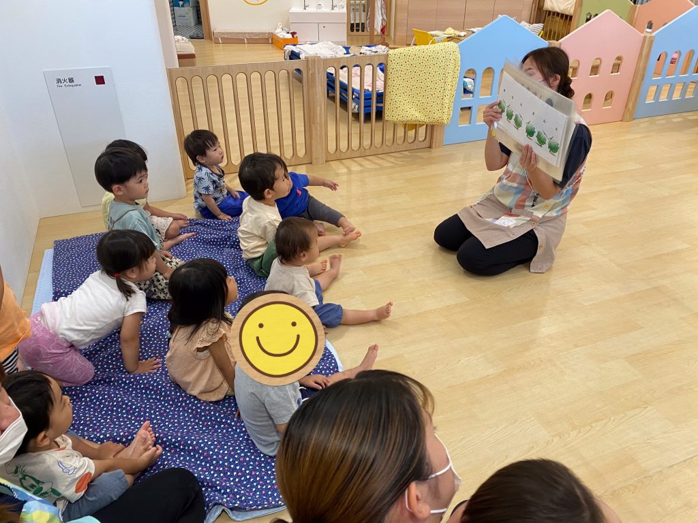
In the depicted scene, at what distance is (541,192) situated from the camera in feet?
7.41

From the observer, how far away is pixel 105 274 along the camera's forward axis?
1.79m

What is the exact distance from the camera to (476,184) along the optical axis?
3320mm

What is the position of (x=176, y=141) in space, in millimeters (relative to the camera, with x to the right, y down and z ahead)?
(-1033, -718, 3049)

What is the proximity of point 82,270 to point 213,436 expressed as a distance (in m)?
1.30

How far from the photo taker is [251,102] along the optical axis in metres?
3.38

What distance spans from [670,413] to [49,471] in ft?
6.21

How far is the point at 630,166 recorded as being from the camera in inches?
140

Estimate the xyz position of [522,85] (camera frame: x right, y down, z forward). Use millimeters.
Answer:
(747, -759, 2188)

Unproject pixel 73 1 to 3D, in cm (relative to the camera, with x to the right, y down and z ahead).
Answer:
(-138, -131, 254)

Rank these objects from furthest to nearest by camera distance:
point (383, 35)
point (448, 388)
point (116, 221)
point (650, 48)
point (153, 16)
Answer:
1. point (383, 35)
2. point (650, 48)
3. point (153, 16)
4. point (116, 221)
5. point (448, 388)

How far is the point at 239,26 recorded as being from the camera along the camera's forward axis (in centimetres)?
763

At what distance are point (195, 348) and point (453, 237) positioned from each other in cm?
147

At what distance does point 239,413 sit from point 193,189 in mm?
1710

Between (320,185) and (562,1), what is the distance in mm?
5596

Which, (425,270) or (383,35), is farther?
(383,35)

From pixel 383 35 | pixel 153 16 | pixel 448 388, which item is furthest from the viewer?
pixel 383 35

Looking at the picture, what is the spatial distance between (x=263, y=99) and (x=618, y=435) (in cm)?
275

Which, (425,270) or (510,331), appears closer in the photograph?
(510,331)

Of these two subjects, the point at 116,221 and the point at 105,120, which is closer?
the point at 116,221

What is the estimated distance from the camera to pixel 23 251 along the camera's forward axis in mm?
2502

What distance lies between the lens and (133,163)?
223 centimetres

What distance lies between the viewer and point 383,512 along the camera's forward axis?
717mm
